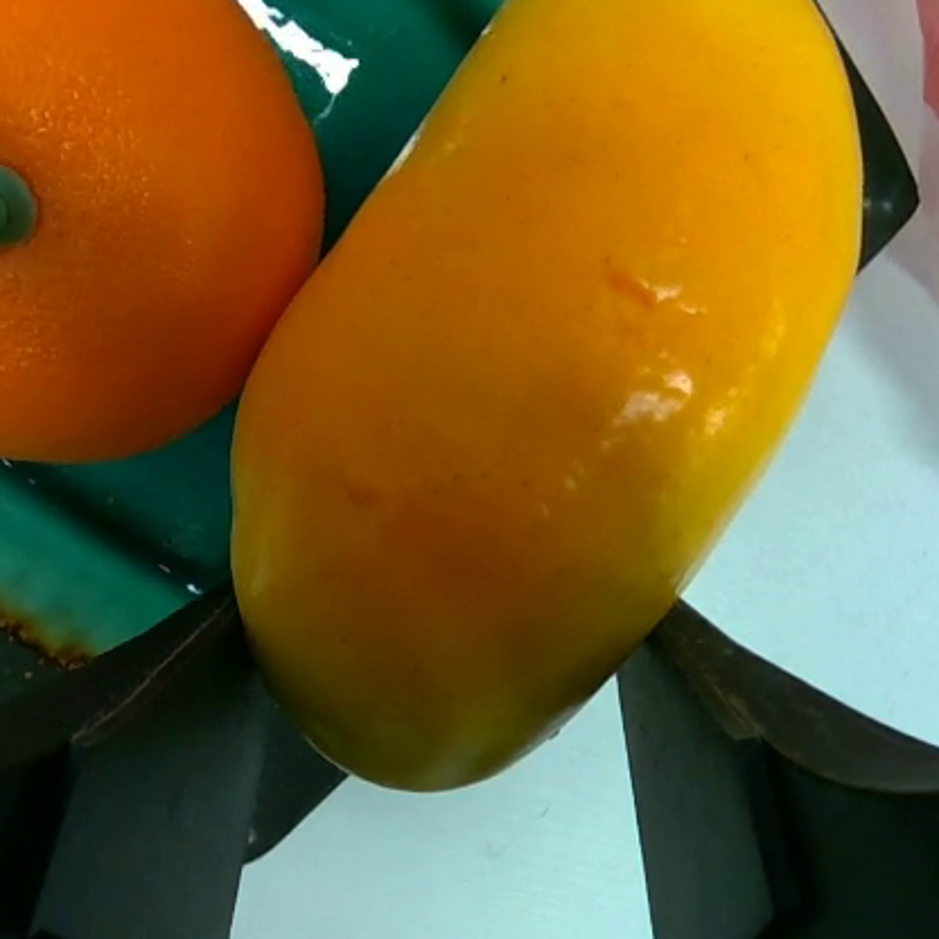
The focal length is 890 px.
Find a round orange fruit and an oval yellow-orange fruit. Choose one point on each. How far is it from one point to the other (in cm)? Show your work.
Round orange fruit: at (21, 183), depth ≈ 9.6 cm
Oval yellow-orange fruit: at (560, 364), depth ≈ 9.3 cm
Gap across the image ≈ 6.3 cm
Depth gap = 9.6 − 9.3 = 0.3 cm
Distance = √(gap across the image² + depth gap²) = √(6.3² + 0.3²) = 6.3 cm
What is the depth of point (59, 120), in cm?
9.7
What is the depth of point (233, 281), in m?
0.112
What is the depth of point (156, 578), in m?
0.173
